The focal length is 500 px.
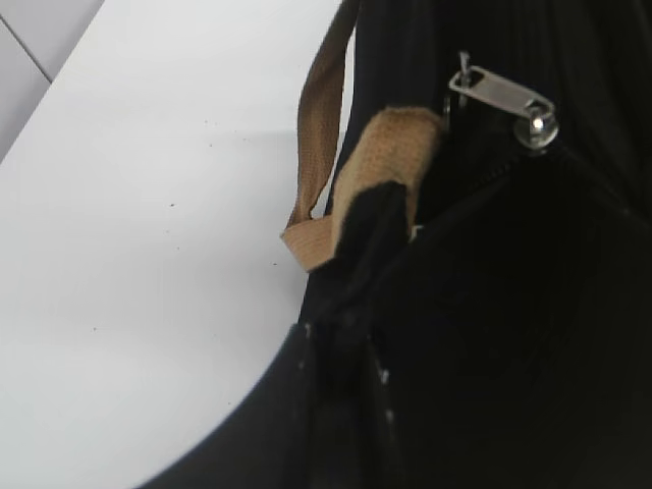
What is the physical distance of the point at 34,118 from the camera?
461mm

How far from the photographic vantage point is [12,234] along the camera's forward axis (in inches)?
15.30

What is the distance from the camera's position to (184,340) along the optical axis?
315mm

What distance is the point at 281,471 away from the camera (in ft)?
0.211

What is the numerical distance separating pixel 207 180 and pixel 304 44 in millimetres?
161

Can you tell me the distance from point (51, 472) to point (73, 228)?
17.1 cm

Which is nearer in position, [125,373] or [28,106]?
[125,373]

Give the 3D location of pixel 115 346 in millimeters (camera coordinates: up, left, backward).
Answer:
(-76, 134, -321)

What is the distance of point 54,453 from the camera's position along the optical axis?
0.290 m

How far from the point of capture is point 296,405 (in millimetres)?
81

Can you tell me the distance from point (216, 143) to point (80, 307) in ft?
0.515

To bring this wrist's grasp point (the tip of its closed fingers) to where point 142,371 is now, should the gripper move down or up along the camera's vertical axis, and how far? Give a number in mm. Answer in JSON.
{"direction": "down", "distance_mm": 52}

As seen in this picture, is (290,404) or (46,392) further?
(46,392)

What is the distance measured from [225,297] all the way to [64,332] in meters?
0.110

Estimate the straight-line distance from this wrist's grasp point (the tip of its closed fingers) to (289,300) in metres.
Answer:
0.198

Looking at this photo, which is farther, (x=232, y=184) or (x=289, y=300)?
(x=232, y=184)

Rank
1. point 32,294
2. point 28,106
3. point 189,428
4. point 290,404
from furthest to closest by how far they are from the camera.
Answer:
point 28,106 > point 32,294 > point 189,428 > point 290,404

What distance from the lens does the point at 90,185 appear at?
1.320 feet

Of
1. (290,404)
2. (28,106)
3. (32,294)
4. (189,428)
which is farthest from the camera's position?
(28,106)

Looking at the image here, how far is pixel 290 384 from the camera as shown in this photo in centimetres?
8.8

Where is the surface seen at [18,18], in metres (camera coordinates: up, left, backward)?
(0.191, 0.280, -0.460)

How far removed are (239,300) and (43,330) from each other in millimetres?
135

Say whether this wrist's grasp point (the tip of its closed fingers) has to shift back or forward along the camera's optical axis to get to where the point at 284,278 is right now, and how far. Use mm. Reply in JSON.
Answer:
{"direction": "forward", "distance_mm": 205}

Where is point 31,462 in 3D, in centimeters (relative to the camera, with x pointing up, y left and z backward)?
(-13.5, 17.0, -29.0)

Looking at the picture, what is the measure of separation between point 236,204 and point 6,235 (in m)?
0.184

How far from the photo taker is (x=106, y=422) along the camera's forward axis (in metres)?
0.295

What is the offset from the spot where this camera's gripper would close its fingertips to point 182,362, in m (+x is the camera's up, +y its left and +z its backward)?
(-0.046, 0.090, -0.187)
